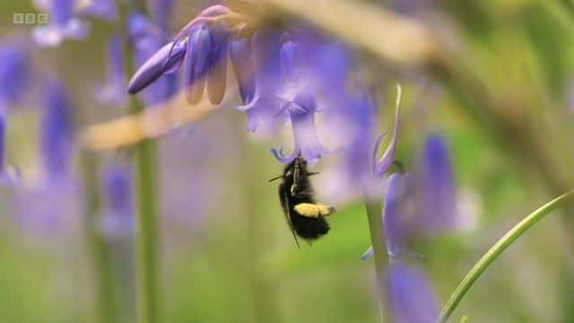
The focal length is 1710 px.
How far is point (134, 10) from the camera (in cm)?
30.8
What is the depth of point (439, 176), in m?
0.326
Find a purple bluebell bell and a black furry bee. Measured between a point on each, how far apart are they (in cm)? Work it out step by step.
Purple bluebell bell: pixel (265, 83), depth ≈ 26.7 cm
Black furry bee: pixel (301, 202), depth ≈ 27.8 cm
Gap in the image plane ≈ 2.0 cm
Depth gap = 27.8 - 26.7 = 1.1 cm
Distance = √(gap in the image plane² + depth gap²) = √(2.0² + 1.1²) = 2.3 cm
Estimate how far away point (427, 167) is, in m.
0.323
